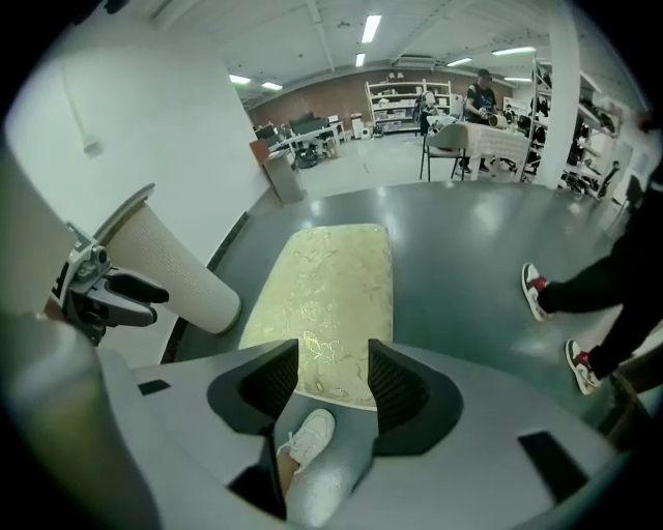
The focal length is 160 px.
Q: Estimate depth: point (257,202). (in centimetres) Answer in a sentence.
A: The camera sees point (257,202) at a depth of 181 centimetres.
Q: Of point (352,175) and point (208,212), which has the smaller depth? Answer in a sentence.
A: The nearer to the camera, of point (352,175) and point (208,212), is point (208,212).
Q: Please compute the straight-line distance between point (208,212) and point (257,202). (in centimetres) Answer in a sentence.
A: The distance separating point (208,212) and point (257,202) is roughly 75 centimetres.
